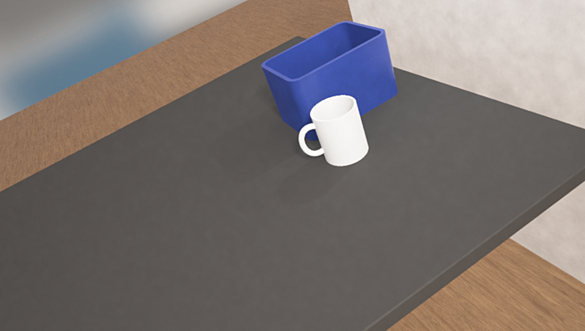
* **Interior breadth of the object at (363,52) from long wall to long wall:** 15.4cm
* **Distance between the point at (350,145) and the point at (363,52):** 20.8cm
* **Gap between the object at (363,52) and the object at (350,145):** 4.0cm
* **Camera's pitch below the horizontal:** 34 deg
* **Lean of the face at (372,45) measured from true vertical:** 0 deg
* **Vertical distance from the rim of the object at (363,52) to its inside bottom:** 13.2cm
